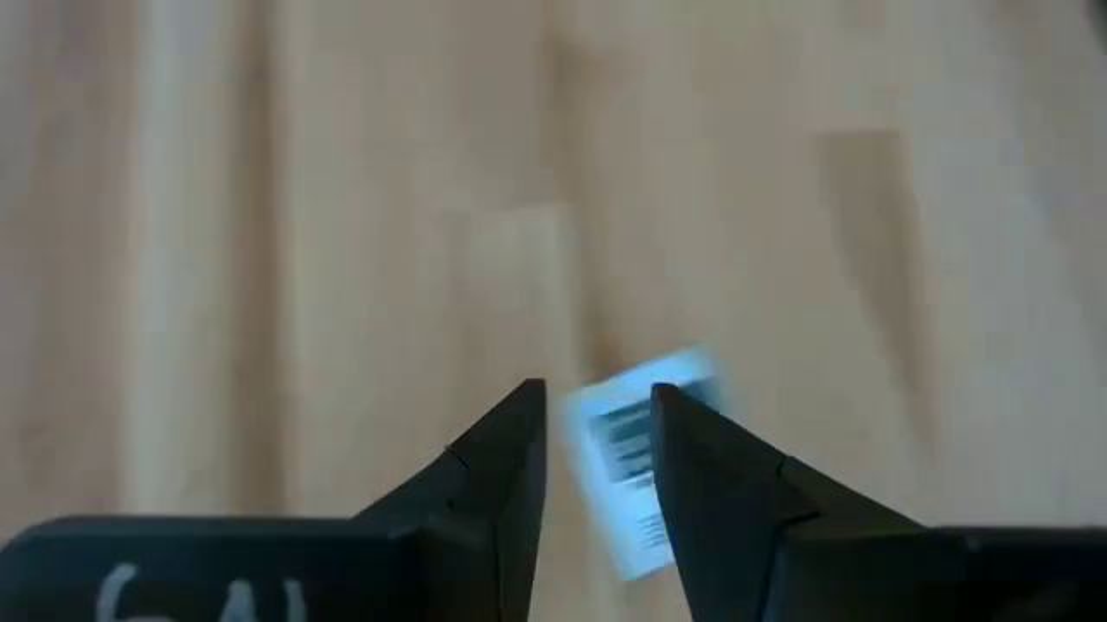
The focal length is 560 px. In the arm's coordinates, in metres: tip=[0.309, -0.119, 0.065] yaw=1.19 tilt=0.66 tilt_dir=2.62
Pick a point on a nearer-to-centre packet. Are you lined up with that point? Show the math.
Nearer-to-centre packet: pixel (632, 458)
Going straight down, the gripper lands at: (573, 440)
Gap right in the image ≈ 0.017 m
Gap up in the image ≈ -0.005 m
Image right, in the arm's axes = (cos(yaw), sin(yaw)) = (cos(1.19), sin(1.19)) = (0.372, 0.928)
Image up, in the arm's axes = (-sin(yaw), cos(yaw)) = (-0.928, 0.372)
Move = gap right · image right + gap up · image up = 0.017 · (0.372, 0.928) + (-0.005) · (-0.928, 0.372) = (0.011, 0.014) m
Goal = tip + move = (0.309, -0.119) + (0.011, 0.014) = (0.320, -0.105) m
Length of the move = √(0.011² + 0.014²) = 0.018 m
Lined up (within 0.02 m)? 0.018 < 0.02, so yes
